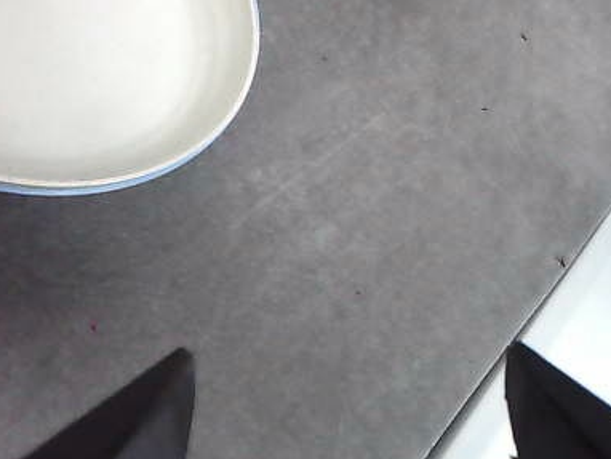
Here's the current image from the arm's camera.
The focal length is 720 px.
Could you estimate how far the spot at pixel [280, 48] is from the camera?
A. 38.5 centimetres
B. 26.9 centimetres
A
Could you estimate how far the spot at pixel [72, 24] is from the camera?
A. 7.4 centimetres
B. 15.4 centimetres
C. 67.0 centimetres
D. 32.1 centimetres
D
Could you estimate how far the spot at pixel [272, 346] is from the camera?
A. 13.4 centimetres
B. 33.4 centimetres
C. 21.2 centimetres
B
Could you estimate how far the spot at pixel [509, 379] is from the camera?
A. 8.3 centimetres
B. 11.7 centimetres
B
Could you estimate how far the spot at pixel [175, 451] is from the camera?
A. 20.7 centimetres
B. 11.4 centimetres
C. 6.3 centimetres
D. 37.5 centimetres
B
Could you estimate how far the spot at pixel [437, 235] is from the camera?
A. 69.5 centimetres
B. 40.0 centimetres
B
